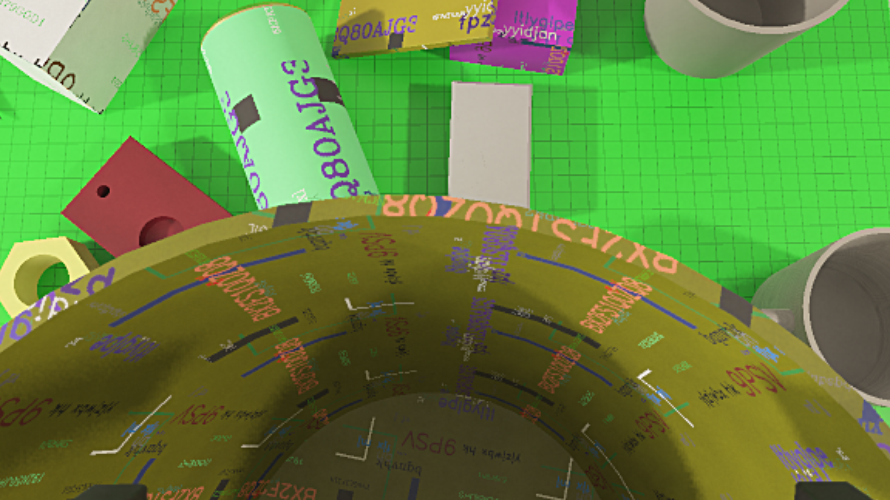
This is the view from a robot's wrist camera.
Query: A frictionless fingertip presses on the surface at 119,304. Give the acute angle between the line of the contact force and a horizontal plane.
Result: 2 deg.
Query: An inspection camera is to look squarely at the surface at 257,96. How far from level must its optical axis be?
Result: 74 deg.
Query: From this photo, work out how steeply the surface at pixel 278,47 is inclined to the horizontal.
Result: 20 deg.
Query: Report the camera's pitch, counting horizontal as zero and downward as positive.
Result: 80 deg.
